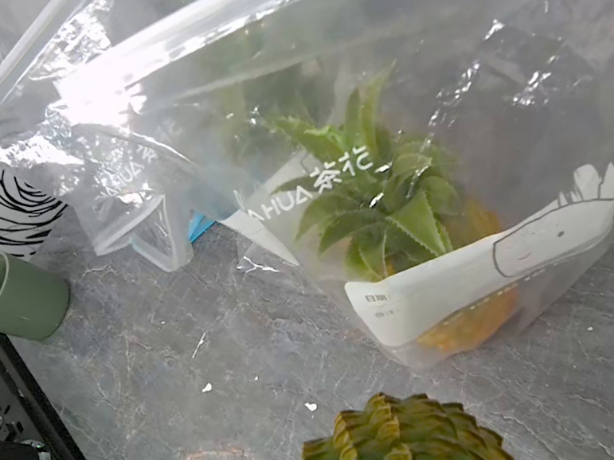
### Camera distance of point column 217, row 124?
roughly 23 centimeters

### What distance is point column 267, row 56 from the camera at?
roughly 21 centimeters

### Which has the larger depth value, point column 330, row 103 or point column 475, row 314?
point column 475, row 314

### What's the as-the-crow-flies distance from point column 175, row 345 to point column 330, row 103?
roughly 40 centimeters

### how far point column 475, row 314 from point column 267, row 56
roughly 20 centimeters

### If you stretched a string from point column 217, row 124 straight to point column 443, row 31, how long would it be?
roughly 10 centimeters

